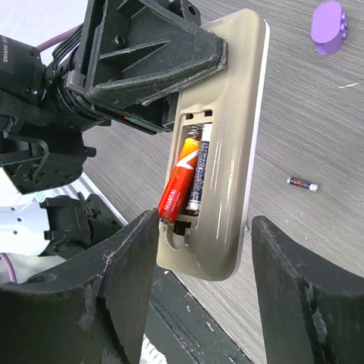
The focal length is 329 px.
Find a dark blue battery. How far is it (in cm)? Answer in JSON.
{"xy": [198, 178], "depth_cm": 15.6}
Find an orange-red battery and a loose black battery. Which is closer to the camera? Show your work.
Orange-red battery: at (177, 190), depth ≈ 15.5 cm
Loose black battery: at (303, 184), depth ≈ 43.7 cm
Compare the depths: 15.5 < 43.7
Answer: orange-red battery
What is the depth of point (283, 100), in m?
0.488
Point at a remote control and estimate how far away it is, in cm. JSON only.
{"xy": [221, 151], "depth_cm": 15.1}
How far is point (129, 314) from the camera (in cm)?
9.6
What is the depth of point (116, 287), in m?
0.083
